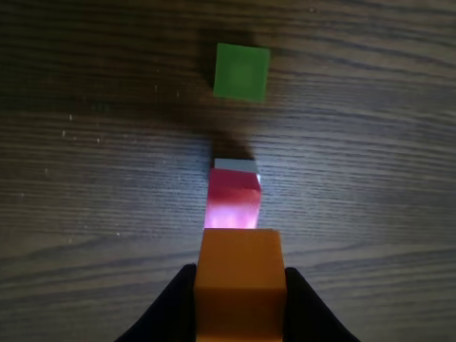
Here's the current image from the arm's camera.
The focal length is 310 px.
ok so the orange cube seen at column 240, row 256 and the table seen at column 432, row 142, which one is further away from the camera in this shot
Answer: The more distant is the table.
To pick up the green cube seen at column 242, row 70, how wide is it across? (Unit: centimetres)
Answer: Around 2.5 centimetres across.
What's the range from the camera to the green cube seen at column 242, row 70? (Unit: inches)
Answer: Maybe 6.0 inches.
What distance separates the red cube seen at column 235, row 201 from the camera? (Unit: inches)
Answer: Its depth is about 5.8 inches.
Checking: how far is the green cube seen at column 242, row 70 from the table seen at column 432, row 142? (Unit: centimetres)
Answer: Looks like 13.6 centimetres.
